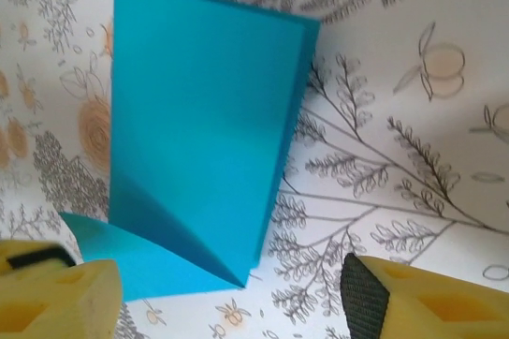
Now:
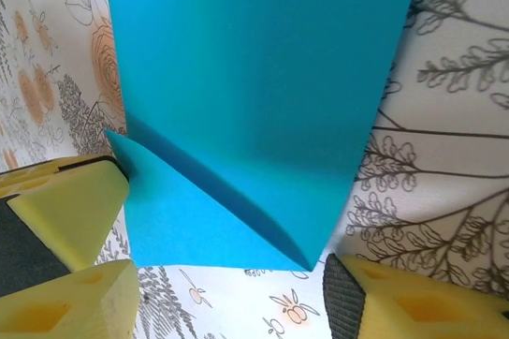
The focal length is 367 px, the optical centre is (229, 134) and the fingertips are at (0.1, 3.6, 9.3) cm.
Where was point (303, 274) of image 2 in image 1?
[238, 289]
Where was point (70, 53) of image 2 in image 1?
[56, 115]
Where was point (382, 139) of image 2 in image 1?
[288, 198]
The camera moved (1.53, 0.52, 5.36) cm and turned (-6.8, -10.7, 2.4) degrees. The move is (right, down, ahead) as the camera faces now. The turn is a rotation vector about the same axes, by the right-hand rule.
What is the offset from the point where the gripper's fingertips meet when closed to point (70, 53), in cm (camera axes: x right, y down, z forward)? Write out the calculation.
In image 1: (56, 115)
Lens distortion: small
With the camera's turn undone = (56, 115) rotated by (6.8, 10.7, -2.4) degrees = (131, 79)
Parallax in x = 131 - 70 = 61 px
Pixels from centre = 131 - 229 = -98 px
Depth = (focal length * move right - pixels from centre * move ahead) / parallax = (367 * 1.53 - (-98) * 5.36) / 61 = (561.51 - (-525.28)) / 61 = 1086.79 / 61 = 17.8 cm
Right of the camera = (x - centre x) * depth / focal length = (70 - 229) * 17.8 / 367 = -7.7 cm
Down from the camera = (y - centre y) * depth / focal length = (53 - 134) * 17.8 / 367 = -3.9 cm
From the fingertips = (right, down, depth) - fingertips = (-7.7, -3.9, 17.8) - (0.1, 3.6, 9.3) = (-7.8, -7.5, 8.5) cm
Is that point where the fingertips would close? no
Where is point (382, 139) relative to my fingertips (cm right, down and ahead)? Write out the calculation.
In image 1: (288, 198)
Lens distortion: small
With the camera's turn undone = (288, 198) rotated by (6.8, 10.7, -2.4) degrees = (362, 152)
Parallax in x = 362 - 382 = -20 px
Pixels from centre = 362 - 229 = 133 px
Depth = (focal length * move right - pixels from centre * move ahead) / parallax = (367 * 1.53 - 133 * 5.36) / (-20) = (561.51 - 712.88) / (-20) = -151.37 / (-20) = 7.6 cm
Right of the camera = (x - centre x) * depth / focal length = (382 - 229) * 7.6 / 367 = 3.2 cm
Down from the camera = (y - centre y) * depth / focal length = (139 - 134) * 7.6 / 367 = 0.1 cm
From the fingertips = (right, down, depth) - fingertips = (3.2, 0.1, 7.6) - (0.1, 3.6, 9.3) = (3.1, -3.5, -1.7) cm
Is that point where the fingertips would close? no
